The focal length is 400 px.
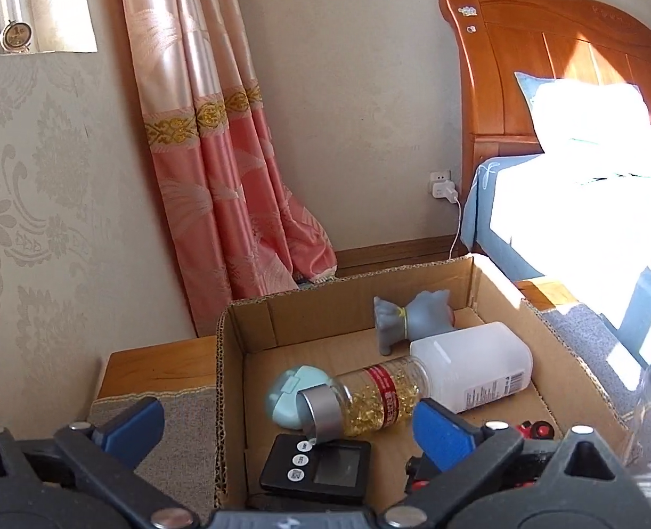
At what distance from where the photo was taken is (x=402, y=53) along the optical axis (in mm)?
1204

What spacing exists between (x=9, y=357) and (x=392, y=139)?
4.330 ft

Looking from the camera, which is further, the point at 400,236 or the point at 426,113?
the point at 400,236

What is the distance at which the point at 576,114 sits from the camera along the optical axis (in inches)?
43.54

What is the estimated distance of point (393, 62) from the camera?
1.216m

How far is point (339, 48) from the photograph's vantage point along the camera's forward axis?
3.826 ft

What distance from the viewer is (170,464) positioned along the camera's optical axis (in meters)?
0.269

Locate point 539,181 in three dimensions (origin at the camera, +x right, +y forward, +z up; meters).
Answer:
(0.617, 1.009, 0.250)

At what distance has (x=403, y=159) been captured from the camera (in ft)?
4.570

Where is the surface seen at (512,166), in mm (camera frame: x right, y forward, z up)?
(588, 1125, 317)

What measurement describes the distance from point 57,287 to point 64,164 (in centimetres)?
15.1

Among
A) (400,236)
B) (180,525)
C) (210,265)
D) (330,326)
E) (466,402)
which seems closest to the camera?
(180,525)

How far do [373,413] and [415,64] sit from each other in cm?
129.1

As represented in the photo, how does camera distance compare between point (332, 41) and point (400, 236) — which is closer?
point (332, 41)

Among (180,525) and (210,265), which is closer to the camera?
(180,525)

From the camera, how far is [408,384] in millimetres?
266

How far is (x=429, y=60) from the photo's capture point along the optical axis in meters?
1.226

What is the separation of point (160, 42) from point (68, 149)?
31.3 cm

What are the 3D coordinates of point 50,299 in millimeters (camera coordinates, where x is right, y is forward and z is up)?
(-266, 319, -28)

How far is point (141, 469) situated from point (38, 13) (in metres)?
0.687

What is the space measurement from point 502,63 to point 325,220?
85.5cm

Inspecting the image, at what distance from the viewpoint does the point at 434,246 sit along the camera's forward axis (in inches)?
61.22

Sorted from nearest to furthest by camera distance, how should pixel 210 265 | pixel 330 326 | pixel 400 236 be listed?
pixel 330 326, pixel 210 265, pixel 400 236
